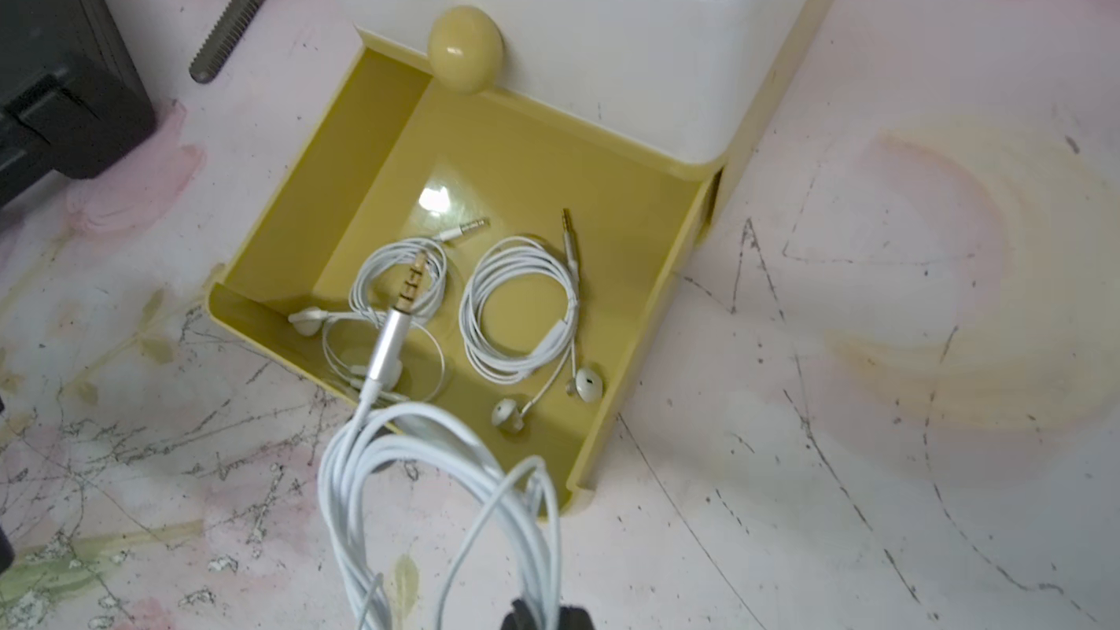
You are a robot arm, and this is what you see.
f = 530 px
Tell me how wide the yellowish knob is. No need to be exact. 3 cm
